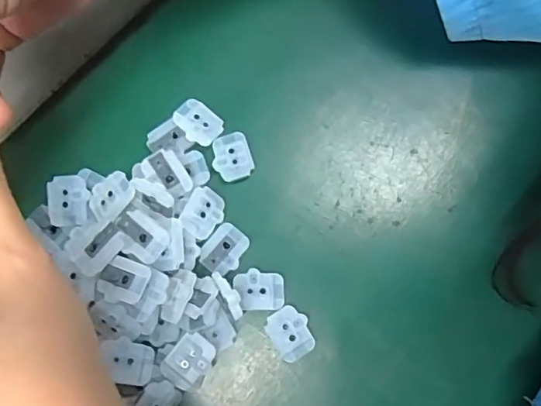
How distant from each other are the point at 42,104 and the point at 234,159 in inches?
3.76

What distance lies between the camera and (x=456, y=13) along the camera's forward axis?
210mm

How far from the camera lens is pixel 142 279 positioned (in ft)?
0.632

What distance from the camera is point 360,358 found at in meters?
0.214

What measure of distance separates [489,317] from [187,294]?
0.127 m

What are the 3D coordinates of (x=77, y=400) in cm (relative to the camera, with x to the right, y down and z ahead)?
(-5.6, 5.7, 14.5)

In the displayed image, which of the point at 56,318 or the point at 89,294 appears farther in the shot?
the point at 89,294

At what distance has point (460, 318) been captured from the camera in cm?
21.6

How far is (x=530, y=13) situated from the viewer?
8.17 inches

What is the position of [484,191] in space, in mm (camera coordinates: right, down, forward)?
(98, -5, 230)

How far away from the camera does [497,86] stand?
239 mm

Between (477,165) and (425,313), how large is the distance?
0.074 metres

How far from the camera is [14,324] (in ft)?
0.460

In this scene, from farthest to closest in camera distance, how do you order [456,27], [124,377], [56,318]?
[456,27], [124,377], [56,318]

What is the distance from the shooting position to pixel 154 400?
196 mm

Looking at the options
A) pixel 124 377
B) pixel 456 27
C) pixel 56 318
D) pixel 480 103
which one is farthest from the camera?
pixel 480 103

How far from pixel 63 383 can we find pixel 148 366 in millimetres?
61

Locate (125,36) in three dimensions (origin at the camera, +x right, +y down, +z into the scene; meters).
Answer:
(-0.069, -0.080, 0.239)

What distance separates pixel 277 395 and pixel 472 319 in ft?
0.292

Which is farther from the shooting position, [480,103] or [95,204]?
[480,103]

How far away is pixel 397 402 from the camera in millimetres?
209

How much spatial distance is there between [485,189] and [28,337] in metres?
0.194

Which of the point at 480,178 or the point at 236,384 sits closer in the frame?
the point at 236,384
